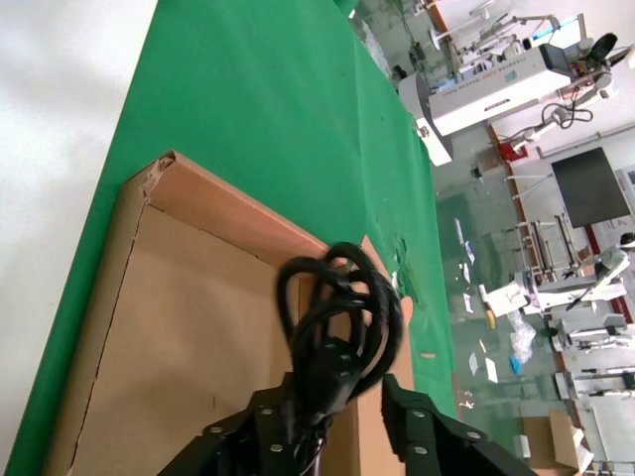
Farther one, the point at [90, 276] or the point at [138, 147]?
The point at [138, 147]

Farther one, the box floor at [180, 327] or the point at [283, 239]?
The point at [283, 239]

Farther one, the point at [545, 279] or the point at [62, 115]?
The point at [545, 279]

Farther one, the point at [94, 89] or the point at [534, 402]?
The point at [534, 402]

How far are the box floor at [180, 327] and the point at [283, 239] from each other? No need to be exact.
95 millimeters

